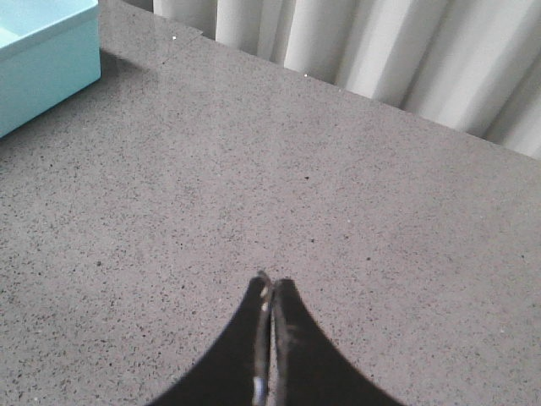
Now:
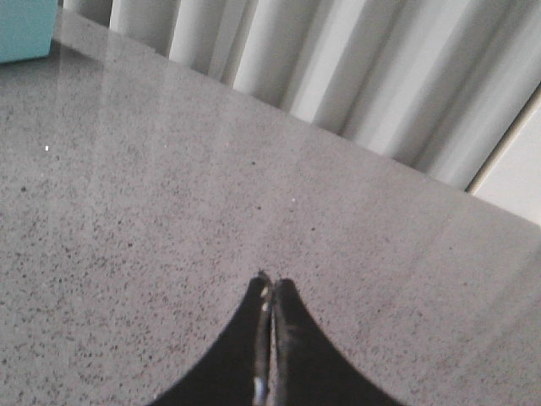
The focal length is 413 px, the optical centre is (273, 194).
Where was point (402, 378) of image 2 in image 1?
out of view
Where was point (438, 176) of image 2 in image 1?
[517, 148]
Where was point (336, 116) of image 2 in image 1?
[399, 87]
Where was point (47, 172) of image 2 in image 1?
[118, 236]
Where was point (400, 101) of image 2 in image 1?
[473, 70]
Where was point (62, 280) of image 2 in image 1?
[142, 362]
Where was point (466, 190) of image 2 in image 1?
out of view
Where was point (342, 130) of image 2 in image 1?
[405, 102]
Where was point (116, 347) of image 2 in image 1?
out of view
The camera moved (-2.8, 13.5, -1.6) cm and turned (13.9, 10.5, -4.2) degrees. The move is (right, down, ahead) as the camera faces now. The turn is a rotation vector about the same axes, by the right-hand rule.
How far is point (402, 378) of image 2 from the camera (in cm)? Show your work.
Same point in image 1: out of view, so can't triangulate
Depth by eye ≈ 30.6 cm
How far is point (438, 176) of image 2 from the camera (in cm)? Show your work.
Same point in image 1: (517, 148)
Lens distortion: small
Without the rotation = (517, 148) rotated by (-13.9, -10.5, 4.2) degrees = (424, 263)
Shift in y = 263 - 176 = 87 px
Pixels from centre = 263 - 194 = 69 px
Depth = (focal length × move down - pixels from centre × move ahead) / shift = (413 × 13.5 - 69 × (-1.6)) / 87 = (5575.5 - (-110.4)) / 87 = 5685.9 / 87 = 65.4 cm
